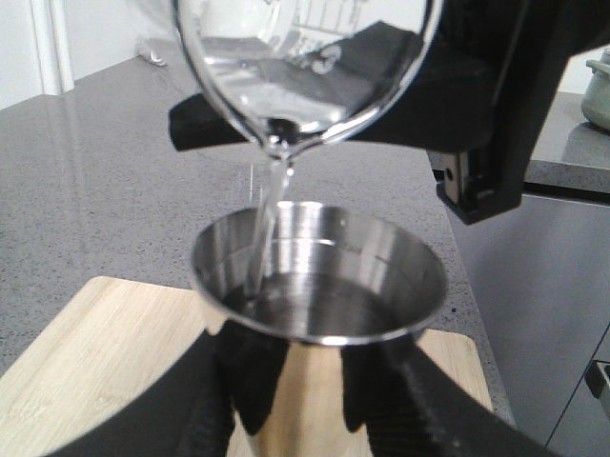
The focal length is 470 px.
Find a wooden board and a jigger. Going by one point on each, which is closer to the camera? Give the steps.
Wooden board: at (121, 332), depth: about 29.5 cm
Jigger: at (306, 352), depth: about 6.8 cm
Compare the depths: 6.8 < 29.5
Answer: jigger
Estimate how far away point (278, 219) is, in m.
0.10
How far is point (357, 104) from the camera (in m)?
0.09
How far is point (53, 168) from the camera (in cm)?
52.6
